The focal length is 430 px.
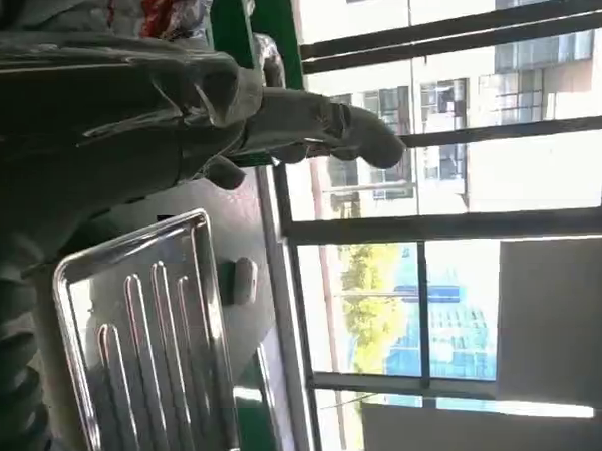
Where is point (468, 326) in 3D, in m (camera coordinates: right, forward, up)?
(0.854, 2.228, -0.518)

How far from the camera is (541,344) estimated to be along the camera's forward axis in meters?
1.808

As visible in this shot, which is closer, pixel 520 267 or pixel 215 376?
pixel 215 376

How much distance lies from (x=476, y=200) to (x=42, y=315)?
2083mm

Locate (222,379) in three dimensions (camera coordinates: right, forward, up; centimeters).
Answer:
(-9.4, 50.3, -18.3)

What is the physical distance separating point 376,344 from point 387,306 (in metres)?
0.243

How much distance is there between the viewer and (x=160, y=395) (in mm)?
381

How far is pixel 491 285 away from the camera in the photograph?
215.0 centimetres

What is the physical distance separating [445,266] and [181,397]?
6.515 feet

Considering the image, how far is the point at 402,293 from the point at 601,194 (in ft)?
3.241

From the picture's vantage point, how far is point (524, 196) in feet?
6.579

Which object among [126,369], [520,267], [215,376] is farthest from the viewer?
[520,267]

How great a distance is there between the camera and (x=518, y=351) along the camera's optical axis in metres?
1.852

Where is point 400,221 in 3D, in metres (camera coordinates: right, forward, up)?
(0.489, 2.146, 0.016)

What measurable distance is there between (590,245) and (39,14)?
1.876m

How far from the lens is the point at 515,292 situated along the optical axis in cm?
179.8

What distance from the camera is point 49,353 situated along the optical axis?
25.8 centimetres

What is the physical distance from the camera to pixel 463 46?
2.010 metres

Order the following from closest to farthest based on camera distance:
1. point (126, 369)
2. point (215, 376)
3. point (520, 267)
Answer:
1. point (126, 369)
2. point (215, 376)
3. point (520, 267)

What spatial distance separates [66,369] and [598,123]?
2.186 meters

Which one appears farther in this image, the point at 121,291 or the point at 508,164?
the point at 508,164

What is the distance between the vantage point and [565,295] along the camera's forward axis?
1726mm
